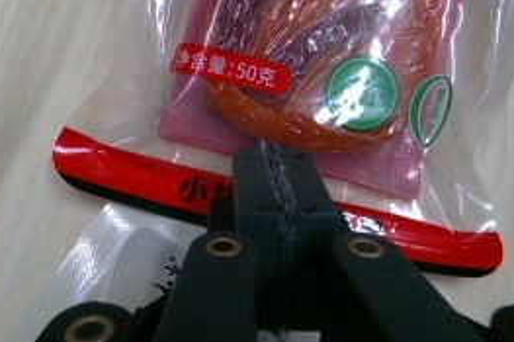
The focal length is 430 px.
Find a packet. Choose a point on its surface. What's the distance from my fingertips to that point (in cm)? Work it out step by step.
Where the fingertips would meet: at (267, 180), depth ≈ 11.4 cm
Packet: at (321, 34), depth ≈ 10.1 cm
Forward = object depth - fingertip depth = 10.1 - 11.4 = -1.3 cm
Right of the fingertips ≈ 1.2 cm
Down from the fingertips ≈ -3.6 cm
Total distance = sqrt(forward^2 + right^2 + down^2) = sqrt((-1.3)^2 + 1.2^2 + (-3.6)^2) = 4.0 cm
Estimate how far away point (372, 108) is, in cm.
10.0
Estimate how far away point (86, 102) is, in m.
0.121
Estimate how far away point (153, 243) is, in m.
0.107
